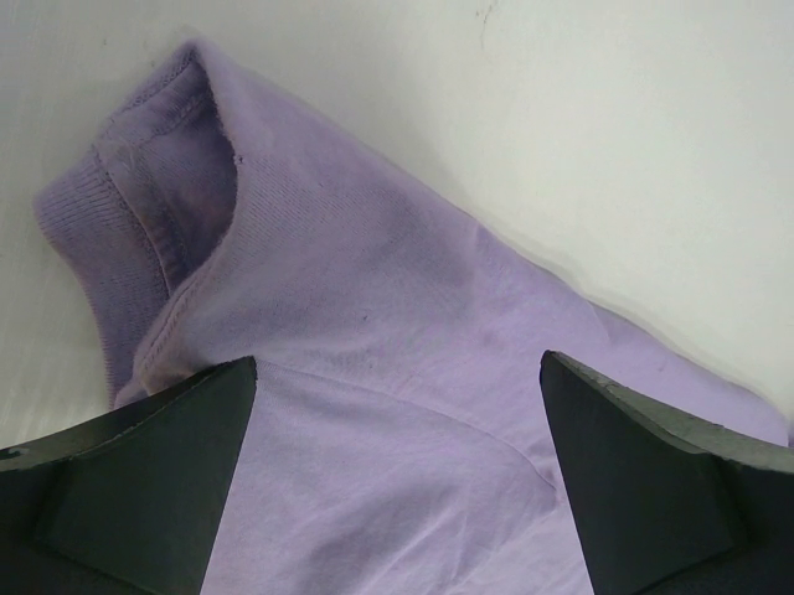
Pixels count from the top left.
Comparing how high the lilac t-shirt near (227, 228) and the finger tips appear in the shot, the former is higher.
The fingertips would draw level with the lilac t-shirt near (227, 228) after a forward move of 13 mm.
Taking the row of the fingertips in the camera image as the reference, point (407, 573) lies below it.
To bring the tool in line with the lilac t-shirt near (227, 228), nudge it left.
